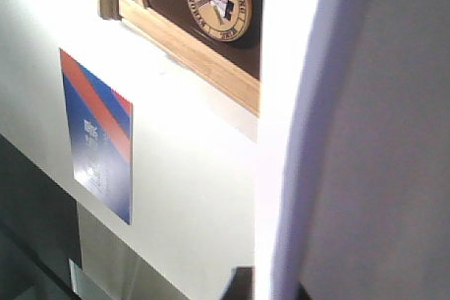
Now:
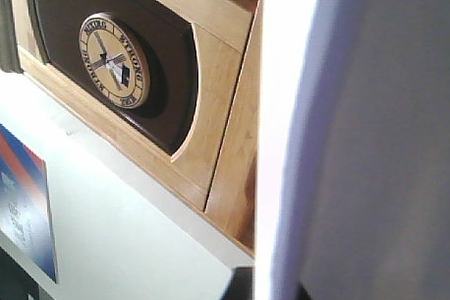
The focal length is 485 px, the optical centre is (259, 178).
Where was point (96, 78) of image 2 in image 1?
[199, 15]
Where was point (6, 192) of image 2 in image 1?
[86, 139]
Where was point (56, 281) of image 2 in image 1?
[129, 223]
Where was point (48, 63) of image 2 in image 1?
[149, 7]
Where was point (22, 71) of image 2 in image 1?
[120, 17]
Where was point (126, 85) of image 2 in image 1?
[228, 18]
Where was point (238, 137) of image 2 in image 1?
hidden
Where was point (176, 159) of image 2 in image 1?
hidden
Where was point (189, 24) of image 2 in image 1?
out of view
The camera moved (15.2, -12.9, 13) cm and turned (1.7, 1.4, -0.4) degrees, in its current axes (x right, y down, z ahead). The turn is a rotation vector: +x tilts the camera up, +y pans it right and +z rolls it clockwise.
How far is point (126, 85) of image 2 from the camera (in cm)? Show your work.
In image 1: (228, 18)
Lens distortion: small
Corrected for the turn = (228, 18) rotated by (-1.7, -1.4, 0.4) degrees = (217, 33)
Parallax in x = 217 - 126 = 91 px
Pixels from centre = 217 - 259 = -42 px
Depth = (focal length * move right - pixels from centre * move ahead) / parallax = (485 * 15.2 - (-42) * 13) / 91 = (7372 - (-546)) / 91 = 7918 / 91 = 87.0 cm
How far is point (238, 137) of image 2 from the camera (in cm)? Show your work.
In image 1: hidden, so can't triangulate
Depth: about 77.0 cm
